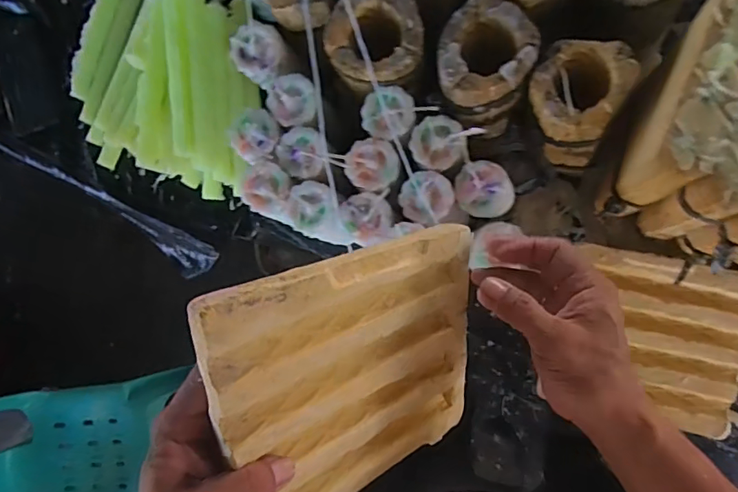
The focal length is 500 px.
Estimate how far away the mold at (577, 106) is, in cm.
50.6
